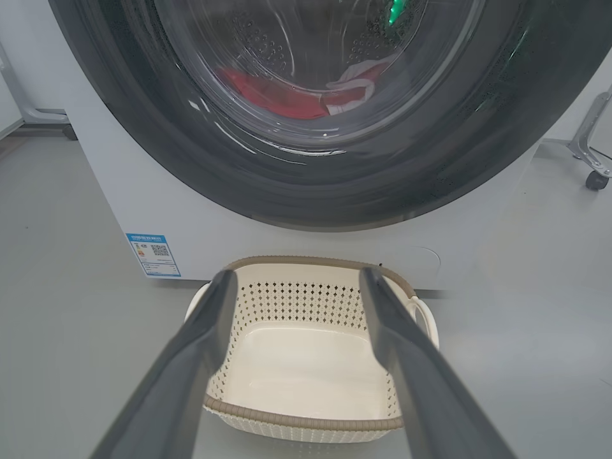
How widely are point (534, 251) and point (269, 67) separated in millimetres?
655

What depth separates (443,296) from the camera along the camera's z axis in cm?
56.2

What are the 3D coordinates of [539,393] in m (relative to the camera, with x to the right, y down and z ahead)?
(0.332, 0.234, 0.442)

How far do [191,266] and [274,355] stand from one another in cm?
19.3

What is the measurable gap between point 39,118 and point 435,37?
3.661 feet

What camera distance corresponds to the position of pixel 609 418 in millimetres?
420

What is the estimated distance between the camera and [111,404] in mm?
397

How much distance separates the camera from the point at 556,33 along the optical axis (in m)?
0.246

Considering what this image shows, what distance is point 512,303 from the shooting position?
1.843 ft

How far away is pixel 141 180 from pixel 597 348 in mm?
743

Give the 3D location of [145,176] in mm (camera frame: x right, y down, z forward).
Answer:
(-205, -67, 385)

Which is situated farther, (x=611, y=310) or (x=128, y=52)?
(x=611, y=310)

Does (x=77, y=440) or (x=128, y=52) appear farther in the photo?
(x=77, y=440)

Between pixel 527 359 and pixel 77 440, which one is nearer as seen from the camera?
pixel 77 440

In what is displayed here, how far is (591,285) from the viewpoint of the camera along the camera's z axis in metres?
0.602

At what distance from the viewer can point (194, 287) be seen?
540mm

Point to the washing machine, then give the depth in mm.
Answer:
(204, 217), 430 mm

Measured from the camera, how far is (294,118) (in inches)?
14.07
